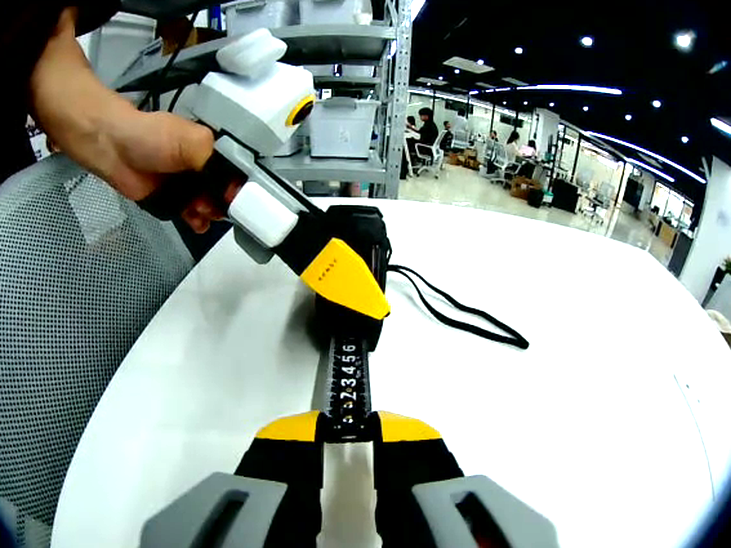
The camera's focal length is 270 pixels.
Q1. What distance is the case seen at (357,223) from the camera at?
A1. 16.0 centimeters.

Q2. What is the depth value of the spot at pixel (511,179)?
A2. 419.4 centimeters.

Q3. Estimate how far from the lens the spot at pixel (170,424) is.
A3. 11.4 centimeters.

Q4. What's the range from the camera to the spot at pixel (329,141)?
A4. 101.0 centimeters.

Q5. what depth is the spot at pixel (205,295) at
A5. 22.2 centimeters.

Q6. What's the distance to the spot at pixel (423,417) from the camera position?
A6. 14.4 centimeters.

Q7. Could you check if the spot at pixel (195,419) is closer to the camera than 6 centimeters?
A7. Nope.

